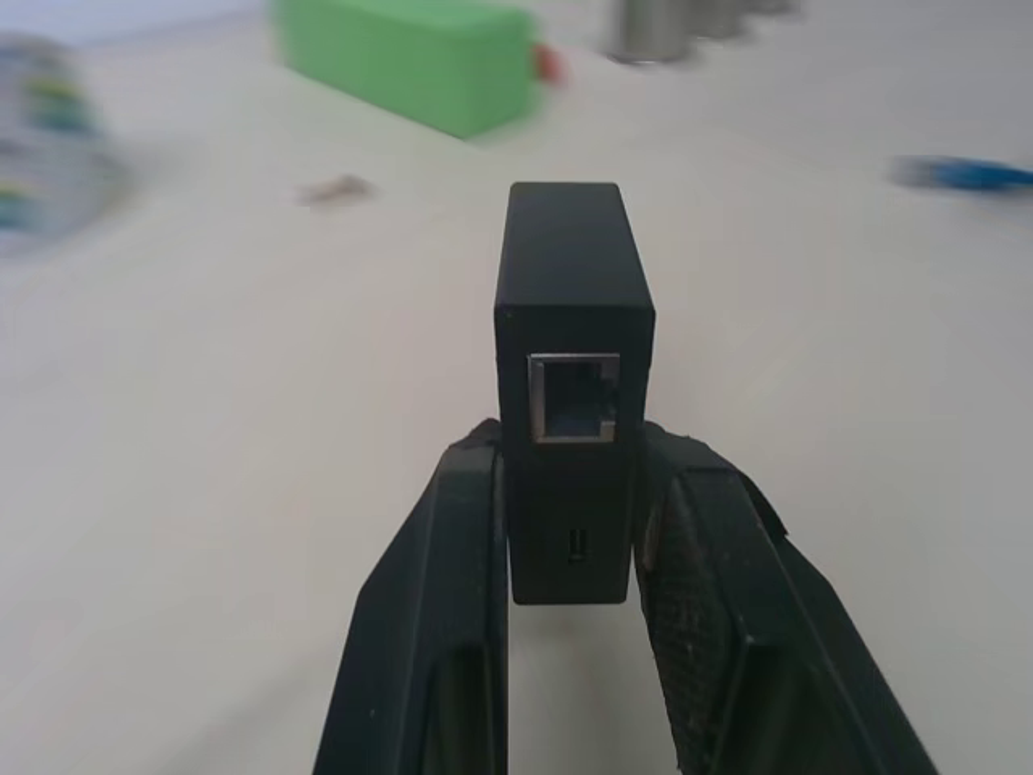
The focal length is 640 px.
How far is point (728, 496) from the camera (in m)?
0.07
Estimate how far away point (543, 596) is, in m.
0.10
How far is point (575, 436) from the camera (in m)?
0.08
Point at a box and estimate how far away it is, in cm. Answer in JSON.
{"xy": [575, 323], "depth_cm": 7.8}
